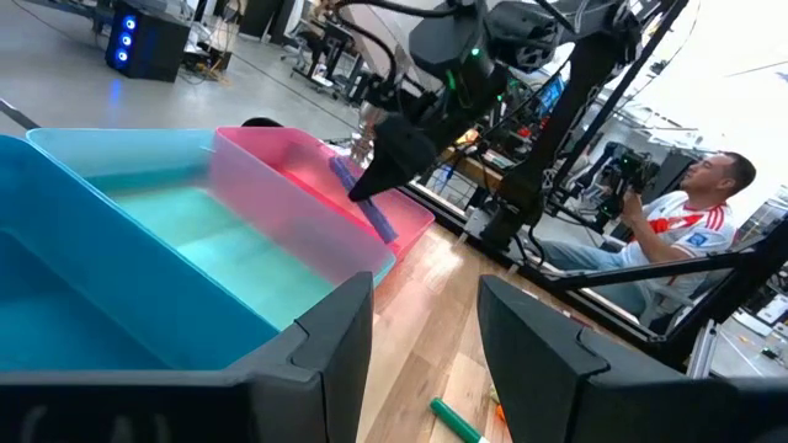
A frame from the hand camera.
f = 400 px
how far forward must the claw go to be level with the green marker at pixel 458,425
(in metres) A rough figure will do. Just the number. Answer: 0.15
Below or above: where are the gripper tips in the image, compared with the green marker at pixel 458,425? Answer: above
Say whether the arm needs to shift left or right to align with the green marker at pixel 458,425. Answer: right
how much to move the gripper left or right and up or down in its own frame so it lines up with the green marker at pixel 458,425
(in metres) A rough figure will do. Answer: right by 0.04, then down by 0.21
